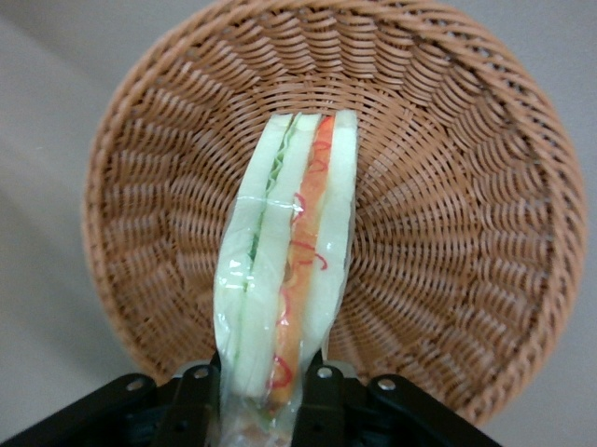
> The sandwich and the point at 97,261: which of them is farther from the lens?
It would be the point at 97,261.
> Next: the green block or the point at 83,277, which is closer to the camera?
I don't see a green block.
